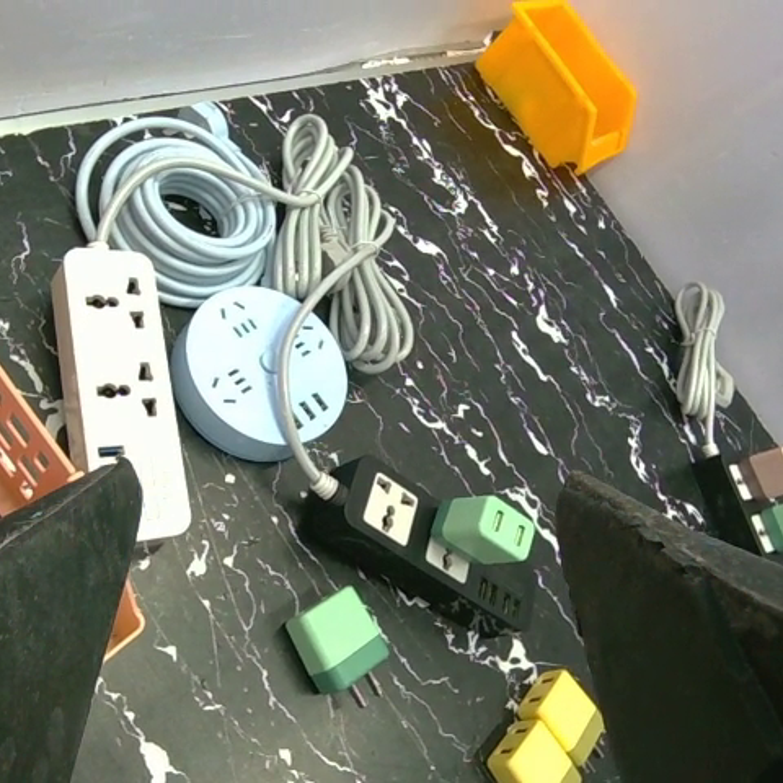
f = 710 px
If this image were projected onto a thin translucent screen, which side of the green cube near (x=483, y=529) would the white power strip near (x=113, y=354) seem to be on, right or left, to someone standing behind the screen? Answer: right
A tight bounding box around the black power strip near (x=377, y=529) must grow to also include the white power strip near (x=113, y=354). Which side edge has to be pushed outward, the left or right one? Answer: left
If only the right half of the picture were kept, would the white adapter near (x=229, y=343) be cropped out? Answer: yes
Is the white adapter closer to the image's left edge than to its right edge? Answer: yes
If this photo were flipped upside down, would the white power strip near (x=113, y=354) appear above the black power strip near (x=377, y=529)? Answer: no
